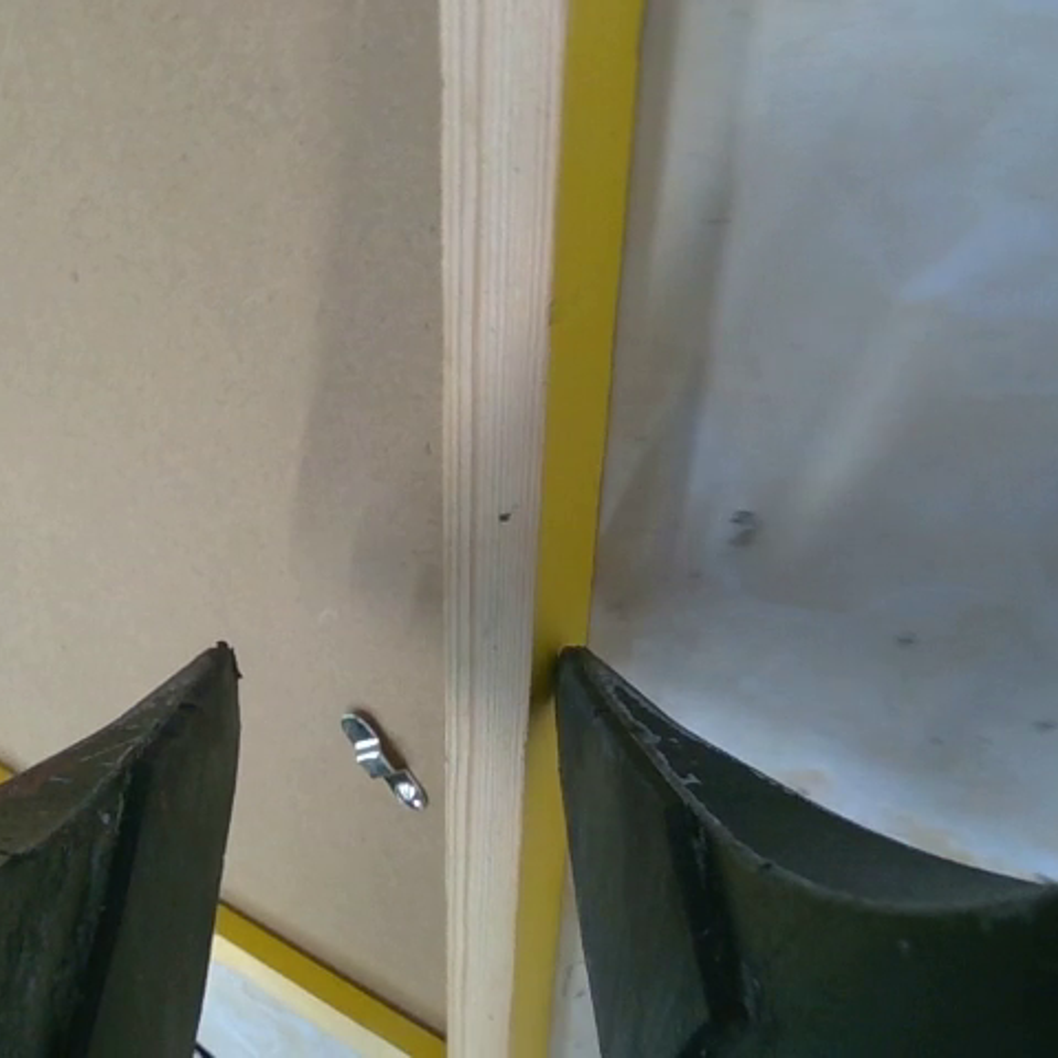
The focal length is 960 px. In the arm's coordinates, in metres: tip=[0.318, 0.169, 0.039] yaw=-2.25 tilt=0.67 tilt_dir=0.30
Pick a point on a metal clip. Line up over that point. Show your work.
Metal clip: pixel (380, 761)
Where the gripper would land: (438, 631)
Offset right in the image: about -0.020 m
Offset up in the image: about -0.047 m
Image right, in the arm's axes = (cos(yaw), sin(yaw)) = (cos(-2.25), sin(-2.25)) = (-0.628, -0.778)
Image up, in the arm's axes = (-sin(yaw), cos(yaw)) = (0.778, -0.628)
Move = offset right * image right + offset up * image up = -0.020 * (-0.628, -0.778) + (-0.047) * (0.778, -0.628) = (-0.024, 0.045) m
Goal = tip + move = (0.318, 0.169) + (-0.024, 0.045) = (0.294, 0.214) m
Length of the move = sqrt((-0.024)^2 + 0.045^2) = 0.051 m
Already lined up (within 0.02 m)? 0.051 >= 0.02, so no
